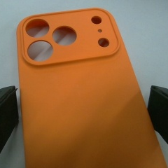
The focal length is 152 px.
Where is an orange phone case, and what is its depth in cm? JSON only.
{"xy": [75, 94], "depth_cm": 8.4}
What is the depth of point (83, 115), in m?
0.081
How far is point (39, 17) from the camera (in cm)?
10.1
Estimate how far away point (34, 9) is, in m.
0.129
